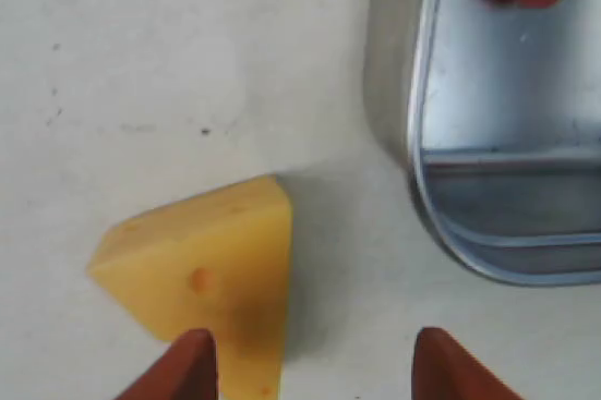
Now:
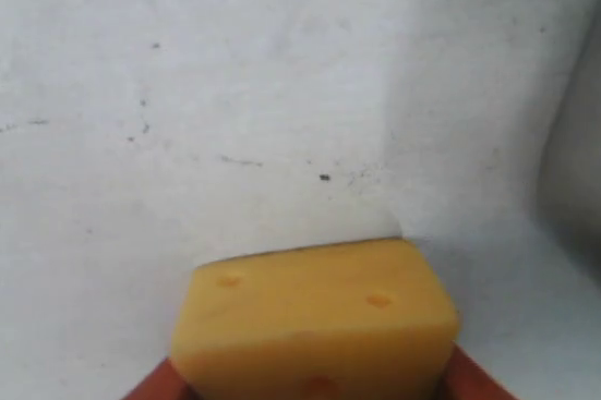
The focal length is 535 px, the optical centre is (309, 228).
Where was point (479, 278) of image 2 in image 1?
[347, 195]
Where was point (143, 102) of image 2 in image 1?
[54, 92]
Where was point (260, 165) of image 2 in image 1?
[153, 128]
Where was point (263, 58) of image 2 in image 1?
[137, 46]
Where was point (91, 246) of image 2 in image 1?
[34, 213]
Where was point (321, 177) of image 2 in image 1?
[202, 131]
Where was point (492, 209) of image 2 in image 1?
[341, 138]
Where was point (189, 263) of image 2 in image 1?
[114, 216]
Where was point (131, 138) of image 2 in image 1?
[49, 122]
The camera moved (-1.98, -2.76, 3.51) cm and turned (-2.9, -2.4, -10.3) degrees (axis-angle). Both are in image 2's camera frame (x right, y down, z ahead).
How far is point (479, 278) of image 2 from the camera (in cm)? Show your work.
Same point in image 1: (347, 195)
Lens distortion: small
Without the rotation = (347, 195) rotated by (2.9, 2.4, 10.3) degrees = (377, 177)
Shift in x = 377 − 479 = -102 px
Pixels from centre = 377 − 309 = 68 px
Depth = (focal length × move right − pixels from centre × move ahead) / shift = (535 × (-1.98) − 68 × 3.51) / (-102) = (-1059.3 − 238.68) / (-102) = -1297.98 / (-102) = 12.7 cm
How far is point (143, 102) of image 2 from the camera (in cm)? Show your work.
Same point in image 1: (54, 92)
Lens distortion: small
Without the rotation = (54, 92) rotated by (2.9, 2.4, 10.3) degrees = (108, 24)
Shift in y = 24 − 102 = -78 px
Pixels from centre = 24 − 228 = -204 px
Depth = (focal length × move down − pixels from centre × move ahead) / shift = (535 × (-2.76) − (-204) × 3.51) / (-78) = (-1476.6 − (-716.04)) / (-78) = -760.56 / (-78) = 9.8 cm
